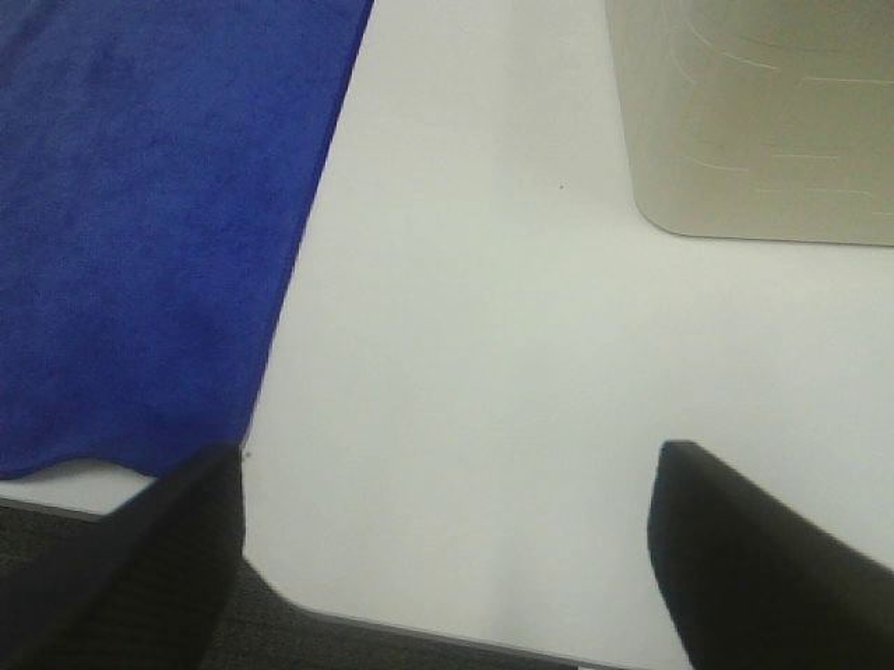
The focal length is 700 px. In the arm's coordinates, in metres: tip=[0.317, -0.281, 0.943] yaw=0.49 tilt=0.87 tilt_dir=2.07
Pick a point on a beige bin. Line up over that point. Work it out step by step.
Beige bin: pixel (759, 101)
Going straight down, the gripper lands at: (442, 614)
Offset right in the image ≈ 0.135 m
Offset up in the image ≈ 0.191 m
Image right, in the arm's axes = (cos(yaw), sin(yaw)) = (cos(0.49), sin(0.49)) = (0.882, 0.471)
Image up, in the arm's axes = (-sin(yaw), cos(yaw)) = (-0.471, 0.882)
Move = offset right × image right + offset up × image up = 0.135 × (0.882, 0.471) + 0.191 × (-0.471, 0.882) = (0.029, 0.232) m
New position = tip + move = (0.317, -0.281) + (0.029, 0.232) = (0.346, -0.049) m
Length of the move = √(0.029² + 0.232²) = 0.234 m
Lined up before moving (within 0.02 m)? 0.234 ≥ 0.02, so no
